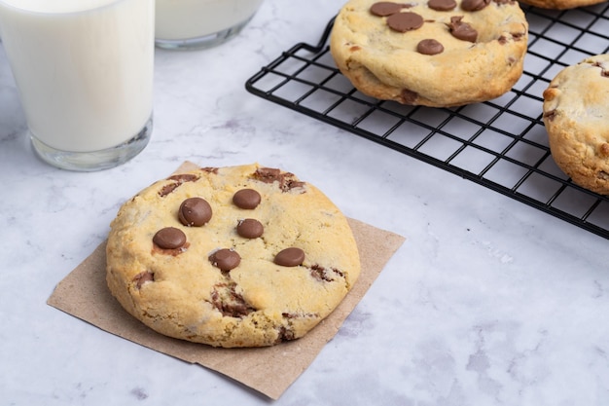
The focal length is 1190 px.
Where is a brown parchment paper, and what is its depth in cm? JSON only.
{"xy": [225, 361], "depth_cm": 44.3}
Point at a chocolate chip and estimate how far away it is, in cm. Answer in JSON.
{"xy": [405, 21], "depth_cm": 56.4}
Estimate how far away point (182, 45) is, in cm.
60.4
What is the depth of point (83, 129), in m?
0.508
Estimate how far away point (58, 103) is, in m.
0.497
